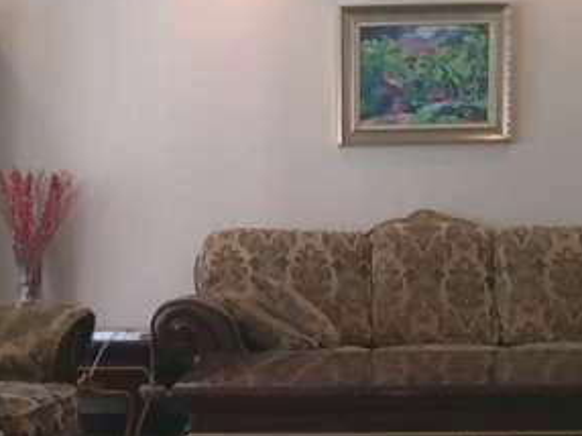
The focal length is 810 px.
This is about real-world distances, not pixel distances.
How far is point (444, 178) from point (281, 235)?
838 mm

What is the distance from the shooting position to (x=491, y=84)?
12.642 feet

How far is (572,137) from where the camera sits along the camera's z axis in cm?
384.5

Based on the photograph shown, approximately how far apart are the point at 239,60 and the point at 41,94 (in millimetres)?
950

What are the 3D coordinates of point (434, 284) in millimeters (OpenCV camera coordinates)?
(606, 286, 3463)

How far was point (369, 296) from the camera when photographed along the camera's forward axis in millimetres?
3469

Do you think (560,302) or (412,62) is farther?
(412,62)

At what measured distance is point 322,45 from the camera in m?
3.86

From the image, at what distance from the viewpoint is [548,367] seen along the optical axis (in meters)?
1.92

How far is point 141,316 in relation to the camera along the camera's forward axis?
12.156ft

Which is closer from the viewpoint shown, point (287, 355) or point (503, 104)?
point (287, 355)

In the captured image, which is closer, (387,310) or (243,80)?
(387,310)

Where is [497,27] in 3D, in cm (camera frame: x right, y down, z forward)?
(93.6, -85.9, 386.8)

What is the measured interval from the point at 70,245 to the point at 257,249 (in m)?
0.94

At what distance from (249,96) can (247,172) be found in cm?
35.1

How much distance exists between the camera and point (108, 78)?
12.571 feet

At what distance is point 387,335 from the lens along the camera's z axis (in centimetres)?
327.3

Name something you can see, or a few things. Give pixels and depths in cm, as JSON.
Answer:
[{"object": "glossy dark brown coffee table", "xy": [532, 420], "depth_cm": 165.8}]
